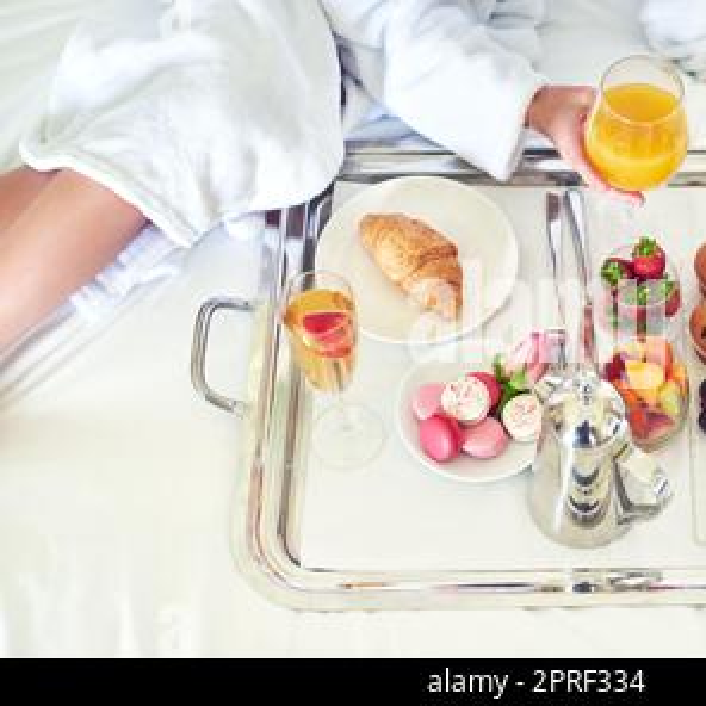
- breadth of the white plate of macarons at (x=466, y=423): 12 centimetres.
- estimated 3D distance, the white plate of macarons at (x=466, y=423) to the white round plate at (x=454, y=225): 22 centimetres.
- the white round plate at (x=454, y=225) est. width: 17 centimetres.
